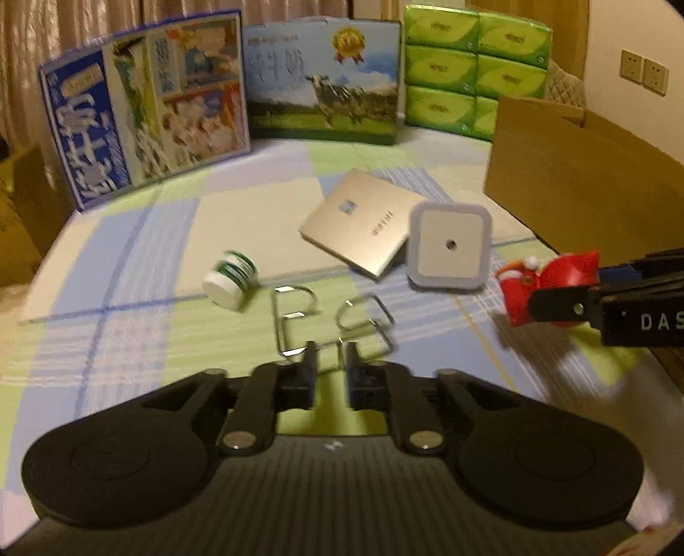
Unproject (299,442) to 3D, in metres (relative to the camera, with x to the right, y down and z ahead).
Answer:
(-0.007, 0.036, 0.060)

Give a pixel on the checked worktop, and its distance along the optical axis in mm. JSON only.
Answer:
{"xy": [141, 257], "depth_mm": 272}

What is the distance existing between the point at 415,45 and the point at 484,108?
6.53 inches

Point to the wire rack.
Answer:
(340, 350)

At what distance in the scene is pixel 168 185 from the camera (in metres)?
0.38

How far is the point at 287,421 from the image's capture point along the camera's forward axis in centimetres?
16.2

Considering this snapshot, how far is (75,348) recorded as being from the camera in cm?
18.8

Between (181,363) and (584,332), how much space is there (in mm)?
303

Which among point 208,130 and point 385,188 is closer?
point 385,188

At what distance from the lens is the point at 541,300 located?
0.15 m

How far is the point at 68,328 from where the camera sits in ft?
0.66

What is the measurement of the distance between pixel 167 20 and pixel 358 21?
0.25 m

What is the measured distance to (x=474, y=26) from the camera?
0.38m

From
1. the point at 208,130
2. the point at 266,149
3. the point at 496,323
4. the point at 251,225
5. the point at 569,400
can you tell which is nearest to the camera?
the point at 569,400

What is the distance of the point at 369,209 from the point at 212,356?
0.17 metres

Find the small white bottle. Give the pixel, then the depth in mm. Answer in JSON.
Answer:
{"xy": [231, 280], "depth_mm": 215}

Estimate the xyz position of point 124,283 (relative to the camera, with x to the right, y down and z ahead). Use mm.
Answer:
(-189, 12, 245)

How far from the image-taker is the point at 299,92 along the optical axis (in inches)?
17.04

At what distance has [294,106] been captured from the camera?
1.476 ft

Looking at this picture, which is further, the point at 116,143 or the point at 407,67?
the point at 407,67

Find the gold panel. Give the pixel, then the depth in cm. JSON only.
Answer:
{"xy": [364, 227], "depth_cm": 26.4}
